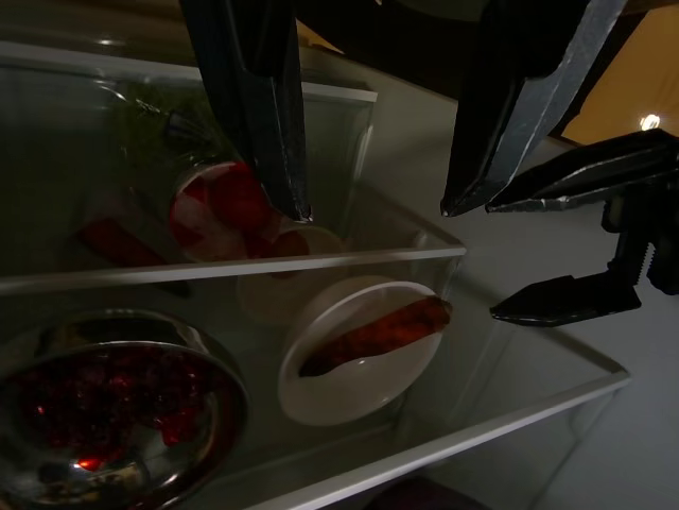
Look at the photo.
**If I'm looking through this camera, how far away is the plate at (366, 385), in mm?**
That's 417 millimetres.

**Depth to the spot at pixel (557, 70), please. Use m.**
Looks like 0.064 metres.

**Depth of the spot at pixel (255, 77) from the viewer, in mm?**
About 66 millimetres.

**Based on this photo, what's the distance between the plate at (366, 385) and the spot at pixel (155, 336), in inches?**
Straight line: 8.7 inches.

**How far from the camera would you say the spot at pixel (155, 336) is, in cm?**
It's about 26.9 centimetres away.

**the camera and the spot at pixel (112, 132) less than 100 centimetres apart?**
Yes.

